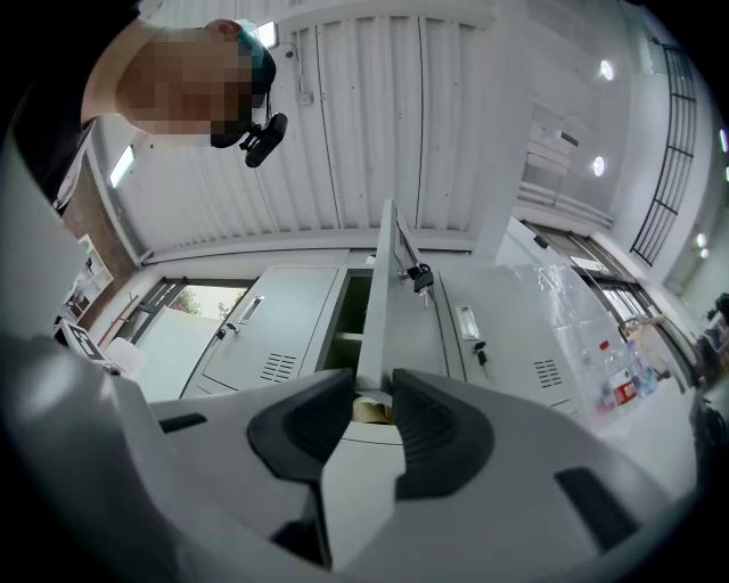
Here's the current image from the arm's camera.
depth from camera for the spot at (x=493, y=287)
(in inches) about 17.8 inches
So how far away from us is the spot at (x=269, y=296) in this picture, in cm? about 48.5 centimetres
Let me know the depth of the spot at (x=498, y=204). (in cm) about 100.8 centimetres
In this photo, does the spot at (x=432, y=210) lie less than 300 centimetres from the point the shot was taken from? yep
